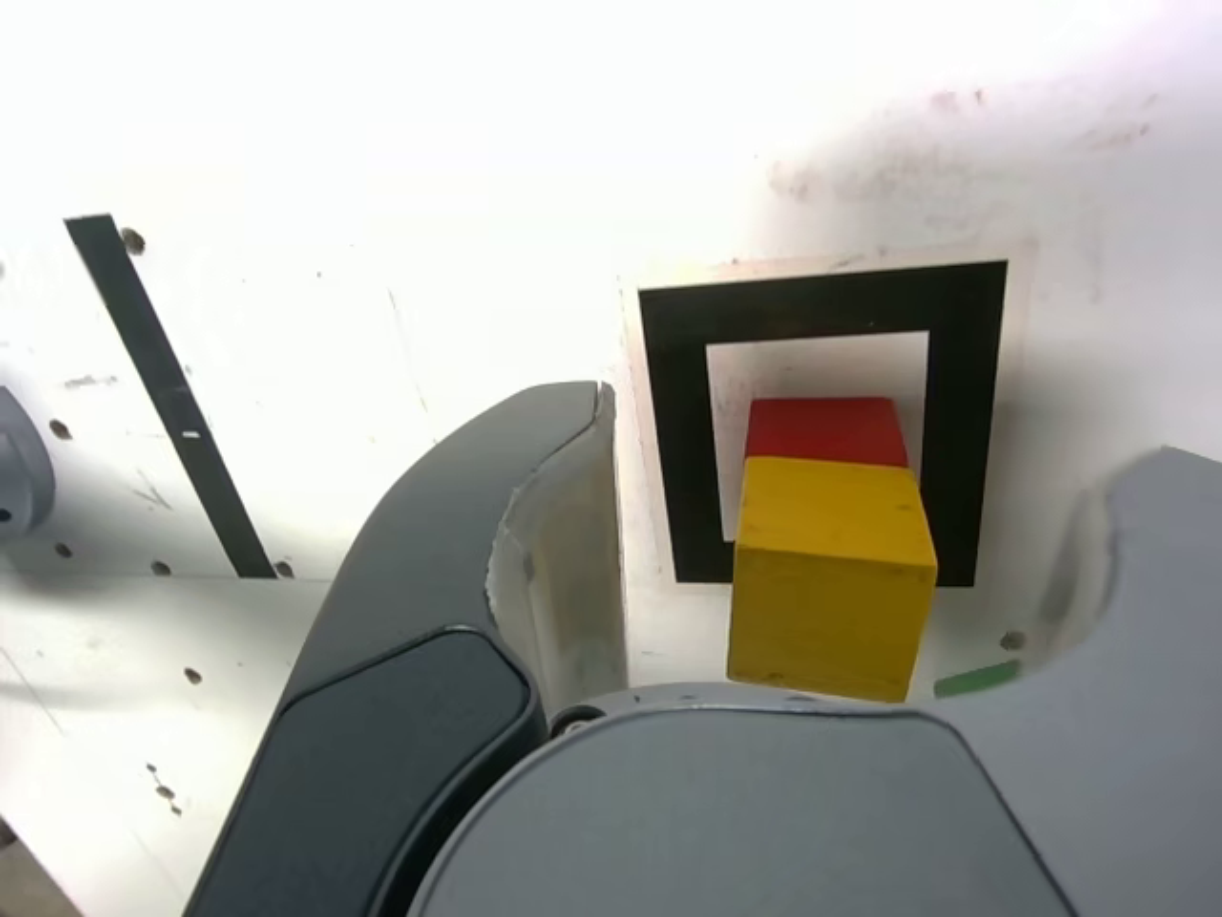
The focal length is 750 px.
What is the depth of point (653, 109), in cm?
19.1
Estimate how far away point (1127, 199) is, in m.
0.18
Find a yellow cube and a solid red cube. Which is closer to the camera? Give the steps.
Yellow cube: pixel (833, 553), depth ≈ 15.3 cm
Solid red cube: pixel (854, 430), depth ≈ 19.9 cm
Depths: 15.3 < 19.9
Closer to the camera: yellow cube
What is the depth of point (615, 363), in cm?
22.9
